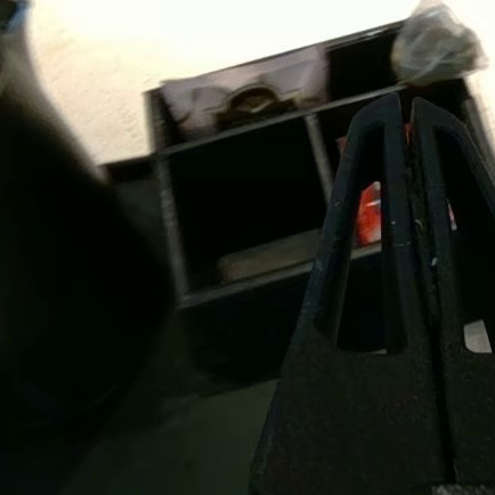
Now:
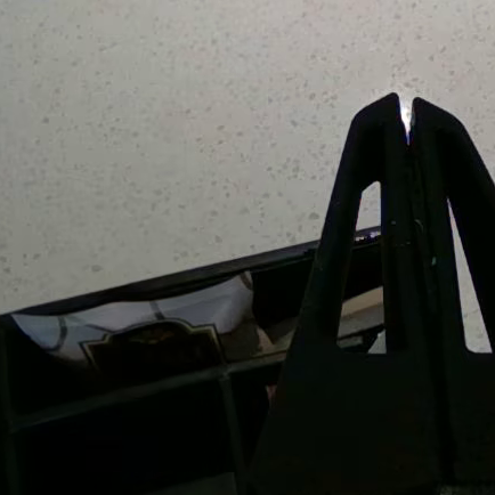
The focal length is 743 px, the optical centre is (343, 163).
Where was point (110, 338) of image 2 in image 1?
[226, 103]
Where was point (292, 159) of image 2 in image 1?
hidden
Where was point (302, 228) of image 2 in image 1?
hidden
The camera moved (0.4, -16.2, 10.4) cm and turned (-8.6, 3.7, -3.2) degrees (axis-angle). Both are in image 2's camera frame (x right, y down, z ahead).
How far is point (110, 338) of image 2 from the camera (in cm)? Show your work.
Match in image 1: (226, 103)
Lens distortion: small
With the camera's turn undone = (226, 103) rotated by (8.6, -3.7, 3.2) degrees = (180, -21)
Parallax in y = -21 - 338 = -359 px
Pixels from centre = -21 - 163 = -184 px
Depth = (focal length * move down - pixels from centre * move ahead) / parallax = (743 * (-16.2) - (-184) * 10.4) / (-359) = (-12036.6 - (-1913.6)) / (-359) = -10123 / (-359) = 28.2 cm
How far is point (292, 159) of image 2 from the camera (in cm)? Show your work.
Match in image 1: hidden, so can't triangulate
Estimated depth ~ 41.4 cm
